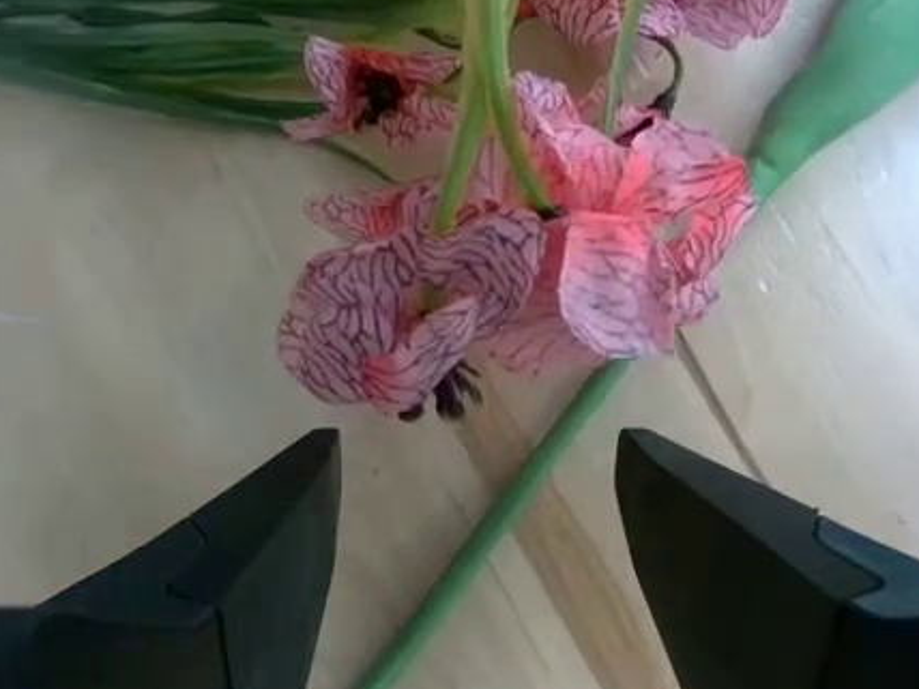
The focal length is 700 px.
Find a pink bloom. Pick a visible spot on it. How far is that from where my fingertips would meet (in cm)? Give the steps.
Where the fingertips would meet: at (497, 464), depth ≈ 10.9 cm
Pink bloom: at (406, 295), depth ≈ 7.9 cm
Ahead = object depth - fingertip depth = 7.9 - 10.9 = -3.0 cm
Right of the fingertips ≈ -1.3 cm
Down from the fingertips ≈ -2.4 cm
Total distance = √(ahead² + right² + down²) = √((-3.0)² + (-1.3)² + (-2.4)²) = 4.1 cm
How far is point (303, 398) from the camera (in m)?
0.127
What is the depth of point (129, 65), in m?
0.131
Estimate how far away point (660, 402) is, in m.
0.131
